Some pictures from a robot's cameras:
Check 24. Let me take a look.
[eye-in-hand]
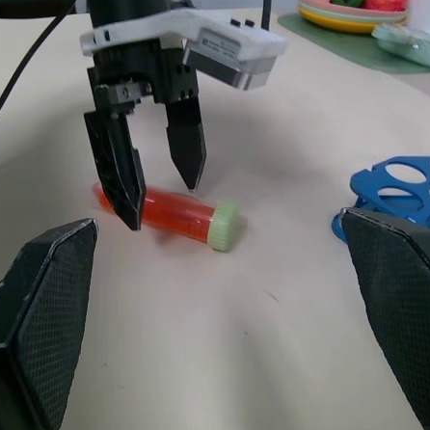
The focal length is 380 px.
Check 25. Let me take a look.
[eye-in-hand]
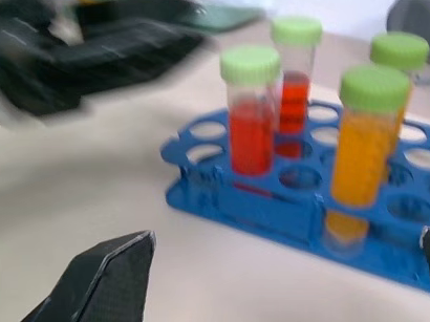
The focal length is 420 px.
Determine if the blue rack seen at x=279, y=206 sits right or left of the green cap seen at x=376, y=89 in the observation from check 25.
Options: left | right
left
